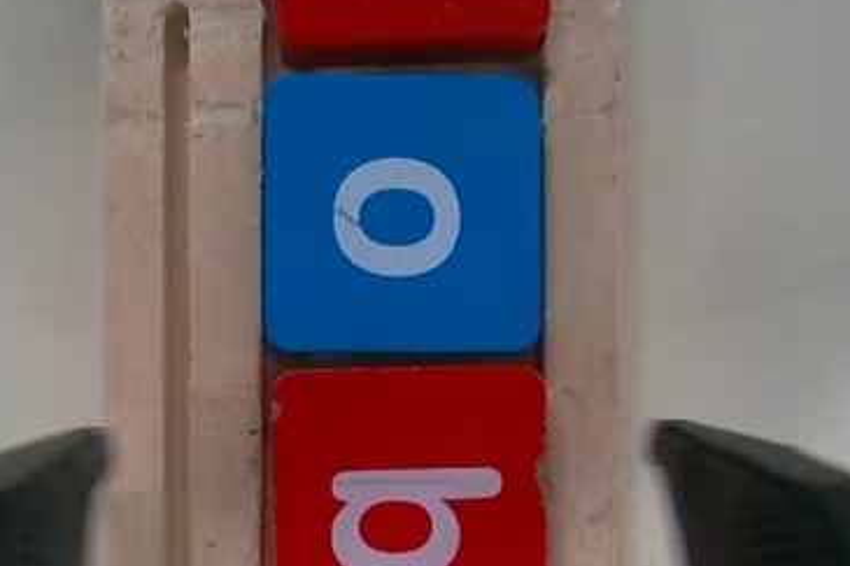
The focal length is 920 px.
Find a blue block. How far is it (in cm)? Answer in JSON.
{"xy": [401, 180], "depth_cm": 10.1}
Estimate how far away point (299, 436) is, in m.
0.097
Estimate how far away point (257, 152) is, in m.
0.104
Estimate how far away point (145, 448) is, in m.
0.100
